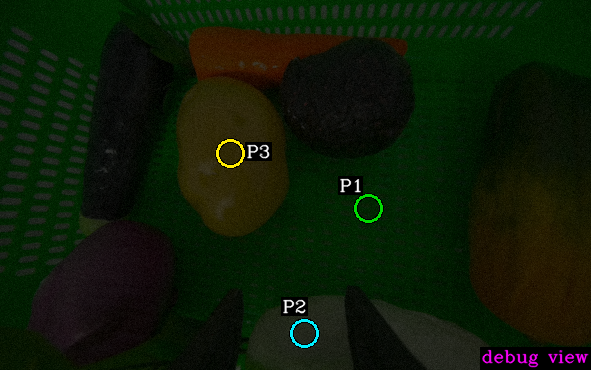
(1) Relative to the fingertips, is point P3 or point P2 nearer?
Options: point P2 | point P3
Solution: point P2
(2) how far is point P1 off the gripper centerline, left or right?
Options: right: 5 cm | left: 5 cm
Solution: right: 5 cm
